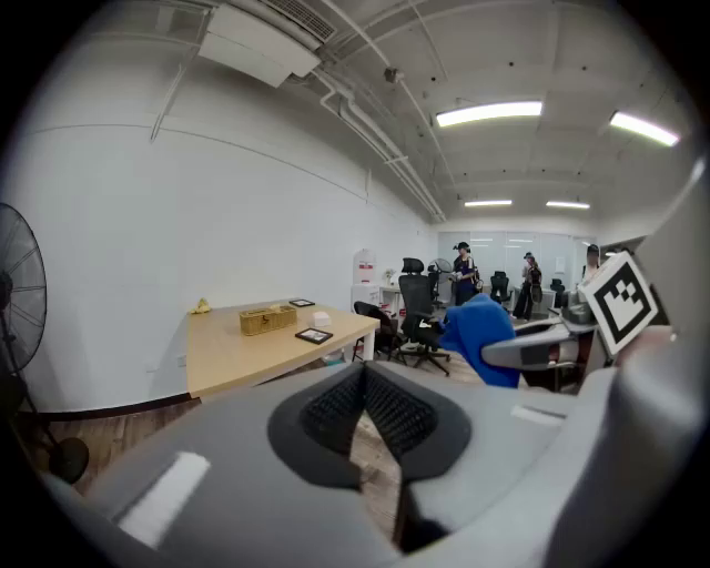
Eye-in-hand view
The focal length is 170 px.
Input: What's the camera depth reading for the surface at x=490, y=209?
Output: 388 cm
Input: How far is the surface at x=303, y=385 from me, looking through this camera?
Output: 7 cm
Input: depth from camera for the surface at x=415, y=253
Output: 408 cm
Input: Which has more distance from the camera: the surface at x=358, y=302 or the surface at x=373, y=185?
Output: the surface at x=373, y=185
Input: What's the distance from my viewpoint to the surface at x=203, y=281?
Output: 103 cm
Input: Say the depth of the surface at x=367, y=201.
Output: 252 cm
Input: how far is the surface at x=203, y=281 from the surface at x=358, y=302 in real life
Output: 132 cm
